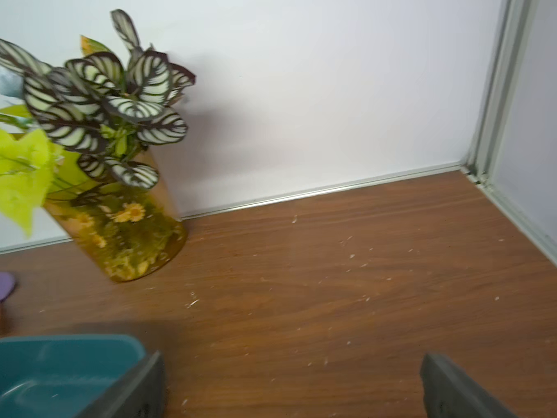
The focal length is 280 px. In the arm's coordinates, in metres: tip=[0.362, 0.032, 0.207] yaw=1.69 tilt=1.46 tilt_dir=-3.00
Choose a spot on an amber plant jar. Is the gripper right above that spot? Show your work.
Amber plant jar: at (123, 222)
Going straight down, the gripper lands: below the image
Gap right in the image ≈ -0.249 m
Gap up in the image ≈ 0.272 m
Image right, in the arm's axes = (cos(yaw), sin(yaw)) = (cos(1.69), sin(1.69)) = (-0.119, 0.993)
Image up, in the arm's axes = (-sin(yaw), cos(yaw)) = (-0.993, -0.119)
Move = gap right * image right + gap up * image up = -0.249 * (-0.119, 0.993) + 0.272 * (-0.993, -0.119) = (-0.240, -0.280) m
Target = tip + move = (0.362, 0.032) + (-0.240, -0.280) = (0.122, -0.248) m
Length of the move = sqrt((-0.240)^2 + (-0.280)^2) = 0.369 m
Lined up (within 0.02 m)? 0.369 >= 0.02, so no
